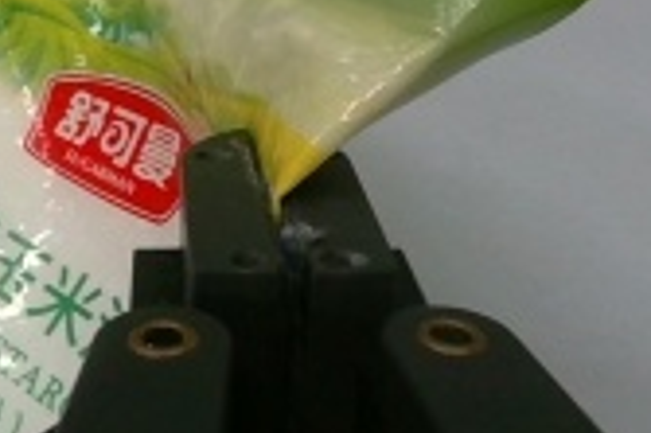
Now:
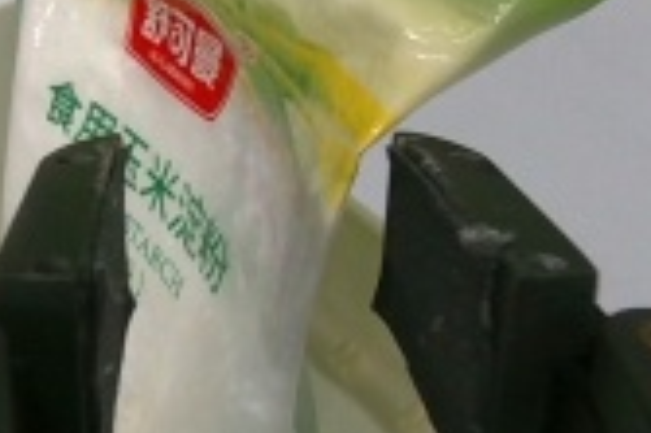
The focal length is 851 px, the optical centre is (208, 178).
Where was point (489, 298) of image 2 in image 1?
on the gripper
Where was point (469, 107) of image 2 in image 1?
out of view
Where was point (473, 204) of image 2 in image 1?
on the gripper
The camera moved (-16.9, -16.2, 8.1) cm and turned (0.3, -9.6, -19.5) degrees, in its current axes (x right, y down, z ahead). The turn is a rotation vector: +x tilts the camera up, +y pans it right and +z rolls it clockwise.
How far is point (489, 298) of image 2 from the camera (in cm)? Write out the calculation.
Match in image 1: it moves with the camera, so can't triangulate
Depth by eye ≈ 7.9 cm
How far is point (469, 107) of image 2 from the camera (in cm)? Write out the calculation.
Match in image 1: out of view, so can't triangulate
Depth by eye ≈ 28.9 cm
